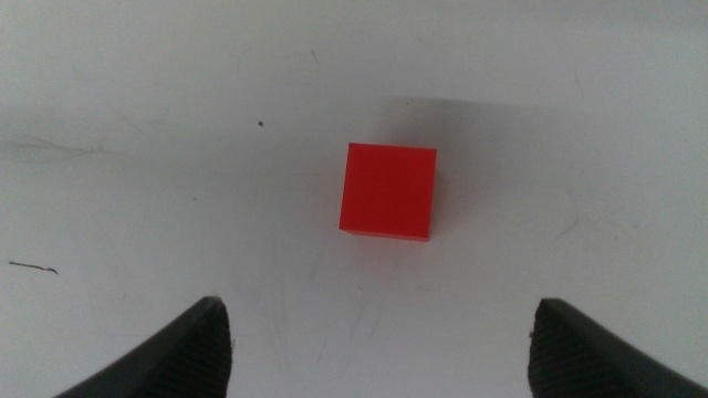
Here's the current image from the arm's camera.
Seen from the camera, which is farther off, the spot at (499, 325) or the spot at (166, 41)? Answer: spot at (166, 41)
For this image, determine the depth of the spot at (262, 242). Report lengths in m. Digits only. Answer: 0.333
What's the distance between the spot at (345, 379) and the spot at (699, 359)? Report lengths in m. Digits only. Answer: 0.211
camera to the spot at (699, 359) distance pls
Report lengths in m. Digits only. Answer: 0.295
How far is the spot at (312, 37) to the spot at (499, 325)? Report lengths in m. Digits only. Answer: 0.228
Along the viewing direction, how far away is the spot at (312, 37)? Report lengths in m. Digits only. Answer: 0.349
